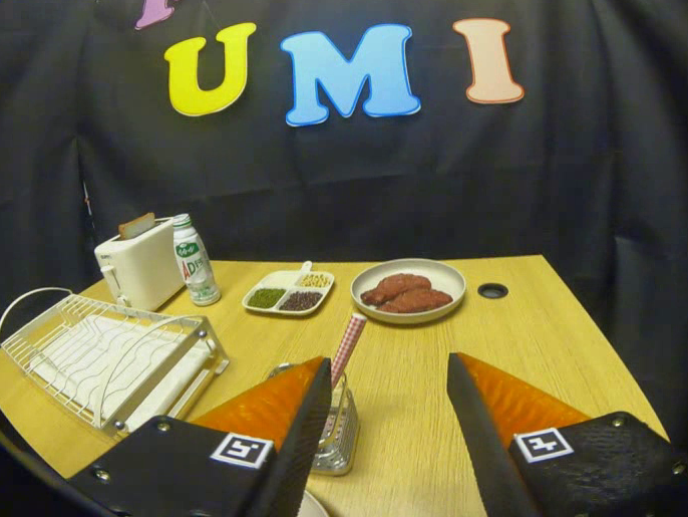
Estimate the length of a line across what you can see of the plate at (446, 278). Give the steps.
Actual size ~ 20.2 cm
Edges: (351, 291), (464, 291)
Apparent size = 464 - 351 = 113 px
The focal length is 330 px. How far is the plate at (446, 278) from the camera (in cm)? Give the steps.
Distance = focal length * actual size / apparent size = 330 * 20.2 / 113 = 59.0 cm
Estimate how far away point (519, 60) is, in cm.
73.0
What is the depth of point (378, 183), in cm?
83.3
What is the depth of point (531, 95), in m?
0.758
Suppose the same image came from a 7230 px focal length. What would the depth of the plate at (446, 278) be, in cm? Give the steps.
Distance = focal length * actual size / apparent size = 7230 * 20.2 / 113 = 1292.4 cm
